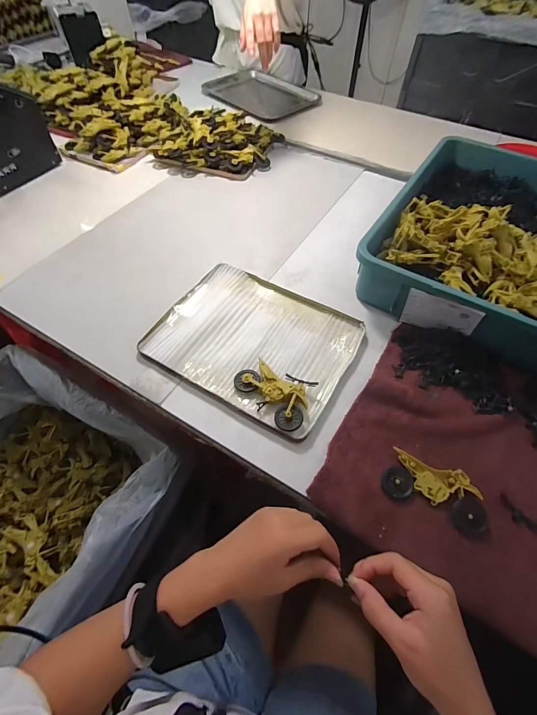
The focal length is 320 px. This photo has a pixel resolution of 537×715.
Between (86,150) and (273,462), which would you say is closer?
(273,462)

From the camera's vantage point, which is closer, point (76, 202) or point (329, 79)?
point (76, 202)

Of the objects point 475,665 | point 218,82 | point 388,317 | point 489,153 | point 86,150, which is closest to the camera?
point 475,665

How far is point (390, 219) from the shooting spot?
0.585 metres

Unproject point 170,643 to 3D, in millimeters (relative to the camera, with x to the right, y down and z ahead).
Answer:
(-91, 264, 297)

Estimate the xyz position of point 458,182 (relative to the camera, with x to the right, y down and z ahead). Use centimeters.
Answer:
(45.1, -41.5, 76.2)

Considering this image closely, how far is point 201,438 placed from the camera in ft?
1.457

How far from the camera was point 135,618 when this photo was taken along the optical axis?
28.7 cm

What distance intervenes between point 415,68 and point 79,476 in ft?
4.759

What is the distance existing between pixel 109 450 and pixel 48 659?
437mm

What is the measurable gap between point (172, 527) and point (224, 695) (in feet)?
1.172

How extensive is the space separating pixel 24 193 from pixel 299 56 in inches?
41.72

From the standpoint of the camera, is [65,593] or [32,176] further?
[32,176]

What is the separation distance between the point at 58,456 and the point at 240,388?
18.95 inches

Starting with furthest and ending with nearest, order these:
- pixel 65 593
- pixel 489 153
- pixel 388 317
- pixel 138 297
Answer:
pixel 489 153 → pixel 138 297 → pixel 388 317 → pixel 65 593

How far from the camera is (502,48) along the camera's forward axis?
870 millimetres

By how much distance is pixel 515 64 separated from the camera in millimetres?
887

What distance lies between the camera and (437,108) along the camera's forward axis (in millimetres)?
1041

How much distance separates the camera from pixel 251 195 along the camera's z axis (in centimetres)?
75.8

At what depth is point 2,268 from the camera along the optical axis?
2.073 ft

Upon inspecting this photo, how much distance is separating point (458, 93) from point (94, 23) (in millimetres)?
1232

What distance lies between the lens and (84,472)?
650mm

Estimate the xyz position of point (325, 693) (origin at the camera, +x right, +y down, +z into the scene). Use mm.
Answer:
(80, 471, 450)
